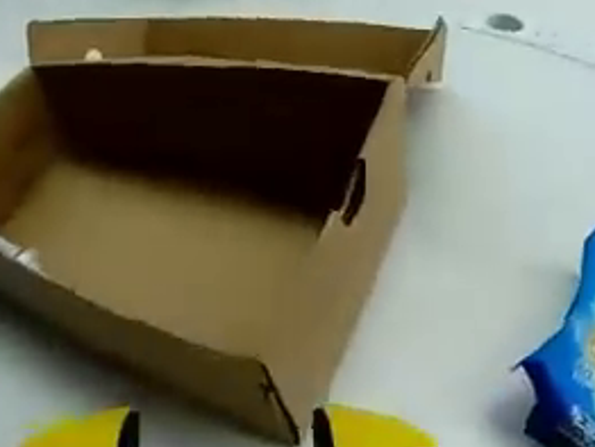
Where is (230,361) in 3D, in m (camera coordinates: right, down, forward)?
(-0.020, 0.044, 0.145)

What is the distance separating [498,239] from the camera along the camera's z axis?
25.9 cm

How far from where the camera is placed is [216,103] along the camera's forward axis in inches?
11.16

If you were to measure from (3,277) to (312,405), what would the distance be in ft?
0.595

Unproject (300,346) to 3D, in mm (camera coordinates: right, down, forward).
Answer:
(2, 43, 165)

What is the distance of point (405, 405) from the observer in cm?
20.6

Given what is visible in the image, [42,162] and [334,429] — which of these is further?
[42,162]

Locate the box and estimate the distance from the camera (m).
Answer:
(176, 212), 0.312 m

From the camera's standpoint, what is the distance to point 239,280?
266 mm

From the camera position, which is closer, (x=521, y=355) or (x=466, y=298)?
(x=521, y=355)

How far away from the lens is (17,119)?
0.324 metres

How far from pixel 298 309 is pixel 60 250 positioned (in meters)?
0.221

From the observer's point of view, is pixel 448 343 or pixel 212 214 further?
pixel 212 214

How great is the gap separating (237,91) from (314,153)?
0.189 ft

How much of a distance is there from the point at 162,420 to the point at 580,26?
0.510 metres

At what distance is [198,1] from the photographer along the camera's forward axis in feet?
1.933

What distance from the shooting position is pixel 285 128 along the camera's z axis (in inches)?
10.73

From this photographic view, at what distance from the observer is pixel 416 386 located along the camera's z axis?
0.694ft
